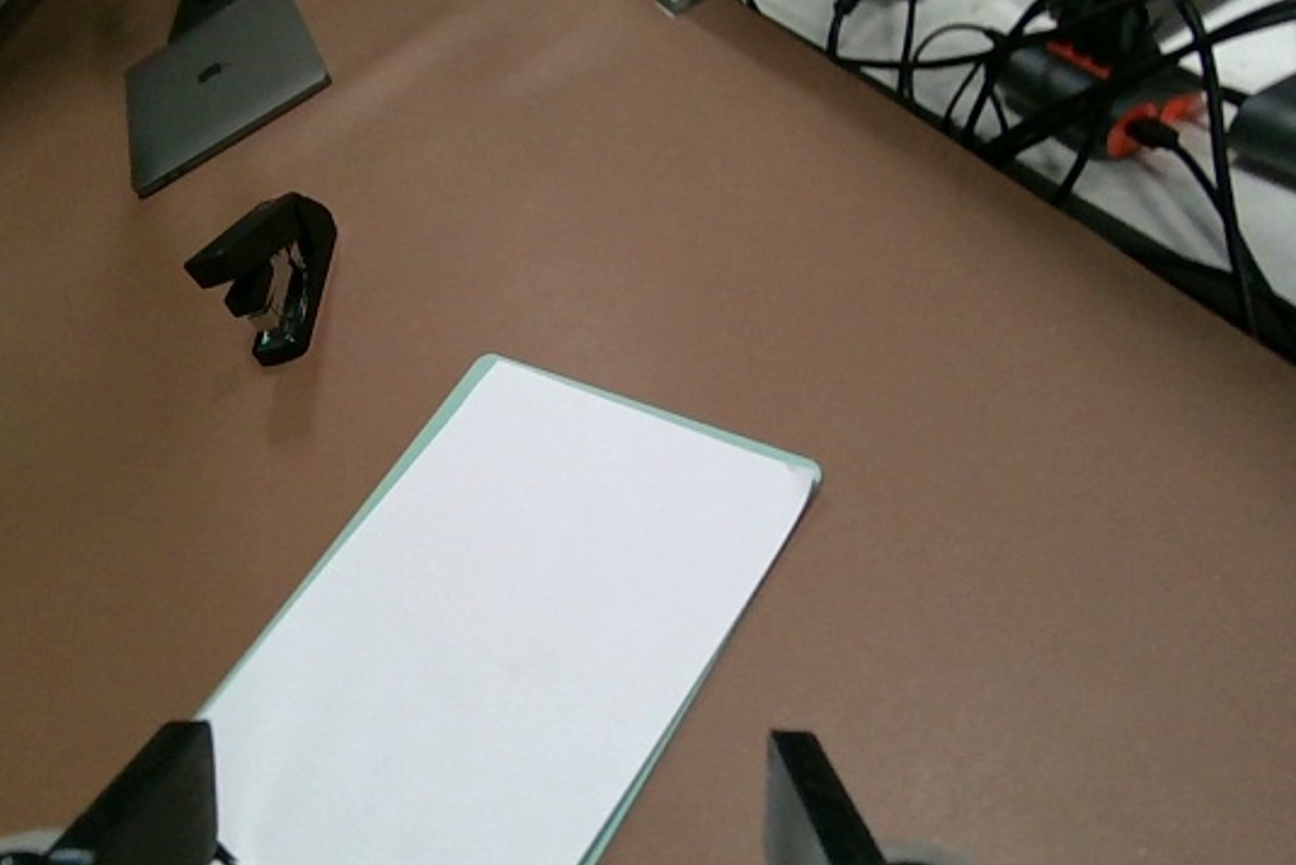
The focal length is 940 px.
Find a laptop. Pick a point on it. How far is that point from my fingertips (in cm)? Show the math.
Where the fingertips would meet: pixel (498, 750), depth ≈ 16.4 cm
Laptop: pixel (245, 64), depth ≈ 95.8 cm
Ahead = object depth - fingertip depth = 95.8 - 16.4 = 79.4 cm
Right of the fingertips ≈ -31.2 cm
Down from the fingertips ≈ -41.3 cm
Distance = sqrt(ahead^2 + right^2 + down^2) = sqrt(79.4^2 + (-31.2)^2 + (-41.3)^2) = 94.8 cm
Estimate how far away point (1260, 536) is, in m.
0.34
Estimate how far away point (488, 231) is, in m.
0.63
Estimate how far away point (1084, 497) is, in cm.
37.2
